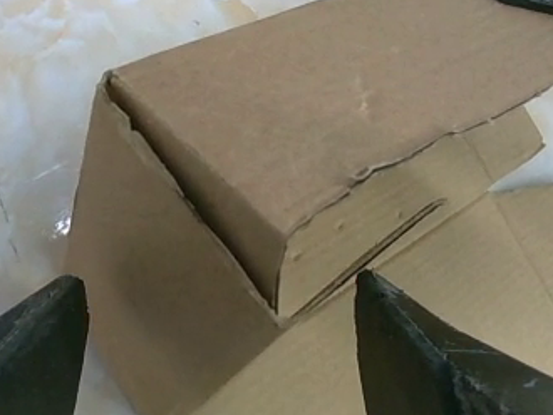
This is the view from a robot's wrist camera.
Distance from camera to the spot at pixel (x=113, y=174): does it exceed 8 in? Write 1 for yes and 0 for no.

0

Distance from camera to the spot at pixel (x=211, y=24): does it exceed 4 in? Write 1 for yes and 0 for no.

1

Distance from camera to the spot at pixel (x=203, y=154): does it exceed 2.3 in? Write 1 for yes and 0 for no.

1

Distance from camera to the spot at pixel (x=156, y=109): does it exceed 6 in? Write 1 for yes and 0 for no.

0

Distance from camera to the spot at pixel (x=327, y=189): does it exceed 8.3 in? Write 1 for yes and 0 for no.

0

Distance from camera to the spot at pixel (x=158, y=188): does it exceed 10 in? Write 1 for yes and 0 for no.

0

